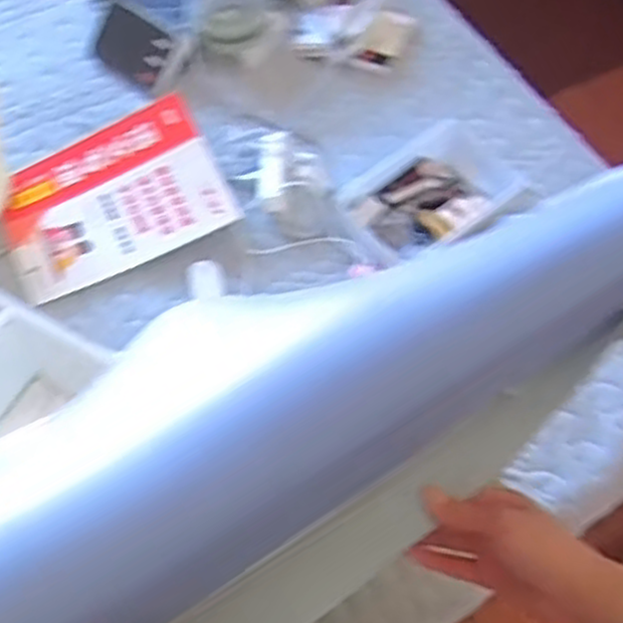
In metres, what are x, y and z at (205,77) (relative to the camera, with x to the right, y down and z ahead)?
(-0.159, -0.350, 1.174)

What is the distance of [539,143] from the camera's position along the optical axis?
1161mm

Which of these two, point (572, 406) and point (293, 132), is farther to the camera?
point (293, 132)

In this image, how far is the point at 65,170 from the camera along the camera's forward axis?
104.3 centimetres

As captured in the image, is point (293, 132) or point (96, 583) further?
point (293, 132)

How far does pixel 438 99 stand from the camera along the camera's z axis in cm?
120.6

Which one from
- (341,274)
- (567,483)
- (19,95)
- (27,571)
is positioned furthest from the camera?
(19,95)

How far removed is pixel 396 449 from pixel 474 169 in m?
0.566

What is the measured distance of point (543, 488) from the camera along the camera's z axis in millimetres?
907

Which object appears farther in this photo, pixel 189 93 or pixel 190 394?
pixel 189 93

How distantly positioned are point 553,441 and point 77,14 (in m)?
0.918

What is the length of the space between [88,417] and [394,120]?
28.41 inches

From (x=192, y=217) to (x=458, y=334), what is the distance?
0.488 metres

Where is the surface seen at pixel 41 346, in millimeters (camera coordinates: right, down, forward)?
(-291, 37, 835)

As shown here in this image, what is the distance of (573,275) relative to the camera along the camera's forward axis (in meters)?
0.596

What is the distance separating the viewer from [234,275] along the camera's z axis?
101.6 cm

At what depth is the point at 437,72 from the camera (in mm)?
1223

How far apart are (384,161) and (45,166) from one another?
0.464 meters

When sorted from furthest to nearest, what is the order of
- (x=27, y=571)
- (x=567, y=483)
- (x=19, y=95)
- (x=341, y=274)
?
(x=19, y=95) > (x=341, y=274) > (x=567, y=483) > (x=27, y=571)

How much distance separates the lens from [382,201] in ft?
3.567

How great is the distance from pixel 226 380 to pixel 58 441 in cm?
14.6

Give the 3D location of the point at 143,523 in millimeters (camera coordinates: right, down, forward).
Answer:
(-141, 177, 657)

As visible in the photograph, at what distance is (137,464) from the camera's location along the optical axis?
656mm
